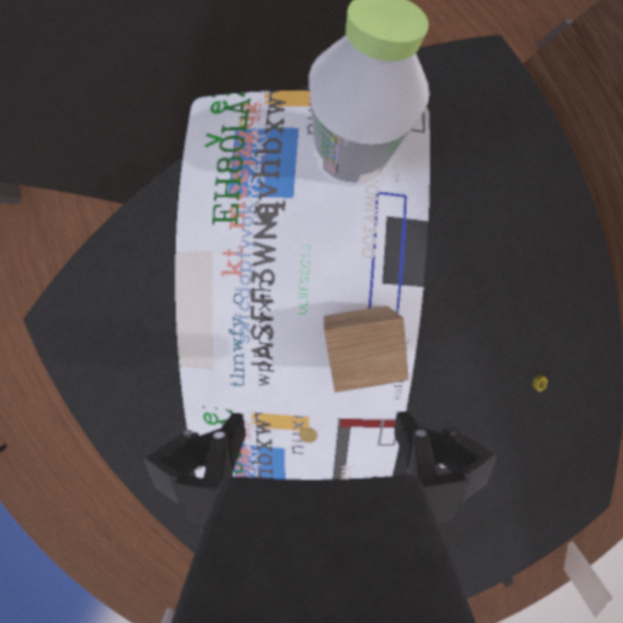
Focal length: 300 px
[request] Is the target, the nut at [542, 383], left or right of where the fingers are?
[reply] Going by the photo, right.
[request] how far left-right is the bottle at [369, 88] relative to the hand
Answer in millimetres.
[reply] From here, 21 mm to the right.
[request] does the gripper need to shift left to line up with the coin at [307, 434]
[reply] yes
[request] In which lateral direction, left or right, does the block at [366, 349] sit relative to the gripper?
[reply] Easy: right.
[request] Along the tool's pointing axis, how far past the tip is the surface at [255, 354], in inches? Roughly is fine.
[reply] 5 in or so.
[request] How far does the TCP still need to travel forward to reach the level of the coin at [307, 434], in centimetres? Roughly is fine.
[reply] 12 cm in the pointing direction.
